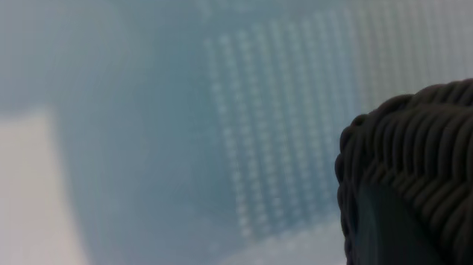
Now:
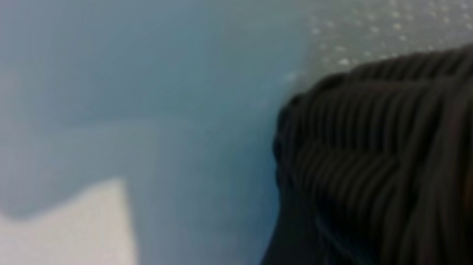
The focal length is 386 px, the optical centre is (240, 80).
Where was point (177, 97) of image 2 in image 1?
[211, 28]
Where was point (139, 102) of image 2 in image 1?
[191, 27]
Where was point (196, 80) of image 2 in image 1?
[222, 21]
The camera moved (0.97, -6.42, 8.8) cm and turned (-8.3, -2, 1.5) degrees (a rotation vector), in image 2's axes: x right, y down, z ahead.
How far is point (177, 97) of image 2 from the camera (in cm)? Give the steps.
In image 1: (211, 28)
Lens distortion: small
Without the rotation = (211, 28) rotated by (8.3, 2, -1.5) degrees = (222, -30)
Disparity in y = -30 - 97 = -127 px
Pixels from centre = -30 - 80 = -110 px
Depth = (focal length * move down - pixels from centre * move ahead) / disparity = (386 * (-6.42) - (-110) * 8.8) / (-127) = (-2478.12 - (-968)) / (-127) = -1510.12 / (-127) = 11.9 cm
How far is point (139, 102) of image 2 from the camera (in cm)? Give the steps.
In image 1: (191, 27)
Lens distortion: small
Without the rotation = (191, 27) rotated by (8.3, 2, -1.5) degrees = (201, -30)
Disparity in y = -30 - 102 = -132 px
Pixels from centre = -30 - 80 = -110 px
Depth = (focal length * move down - pixels from centre * move ahead) / disparity = (386 * (-6.42) - (-110) * 8.8) / (-132) = (-2478.12 - (-968)) / (-132) = -1510.12 / (-132) = 11.4 cm
